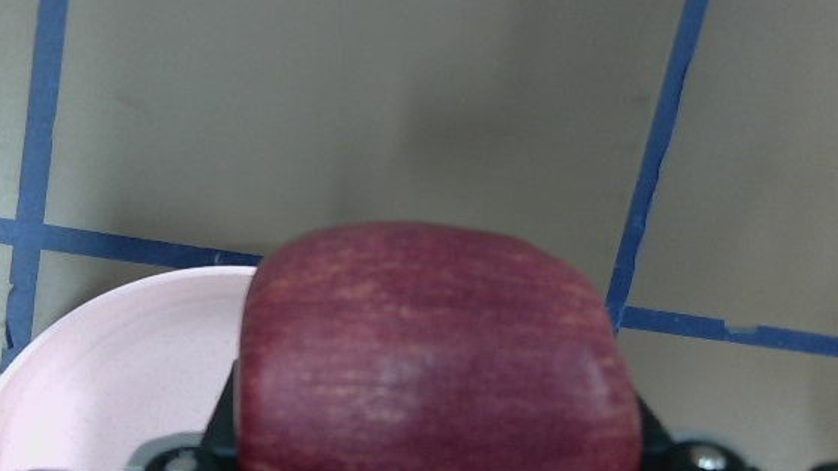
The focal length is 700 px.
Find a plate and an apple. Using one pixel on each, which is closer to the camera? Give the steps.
Plate: pixel (129, 371), depth ≈ 27.5 cm
Apple: pixel (438, 413), depth ≈ 11.1 cm
Depths: 11.1 < 27.5
Closer to the camera: apple
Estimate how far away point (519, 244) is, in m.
0.146
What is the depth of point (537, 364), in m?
0.116
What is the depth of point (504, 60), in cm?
27.4
